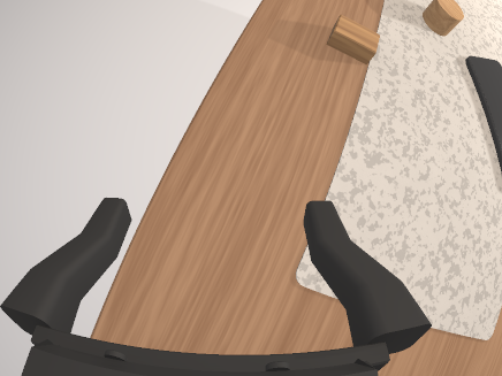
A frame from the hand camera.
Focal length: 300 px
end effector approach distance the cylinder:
8.1 inches
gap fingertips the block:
7.5 inches
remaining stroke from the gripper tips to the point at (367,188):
3.3 inches
